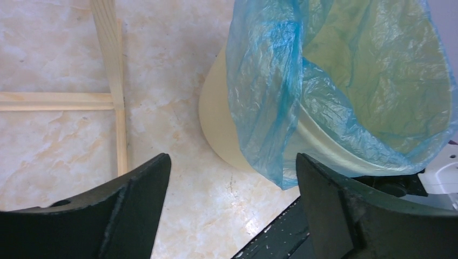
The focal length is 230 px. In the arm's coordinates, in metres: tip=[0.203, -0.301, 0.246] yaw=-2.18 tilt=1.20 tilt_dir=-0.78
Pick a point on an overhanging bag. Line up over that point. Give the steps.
Overhanging bag: at (264, 103)
Where the gripper would land: (173, 183)
Gap right in the picture ≈ 0.023 m
Gap up in the picture ≈ 0.040 m
Picture right, in the arm's axes = (cos(yaw), sin(yaw)) = (cos(-2.18), sin(-2.18)) = (-0.572, -0.820)
Picture up, in the arm's axes = (-sin(yaw), cos(yaw)) = (0.820, -0.572)
Move = gap right × picture right + gap up × picture up = 0.023 × (-0.572, -0.820) + 0.040 × (0.820, -0.572) = (0.020, -0.042) m
Goal = tip + move = (0.203, -0.301) + (0.020, -0.042) = (0.223, -0.343) m
Distance to move = √(0.020² + (-0.042)²) = 0.047 m
Lined up before the move (within 0.02 m)? 0.047 ≥ 0.02, so no
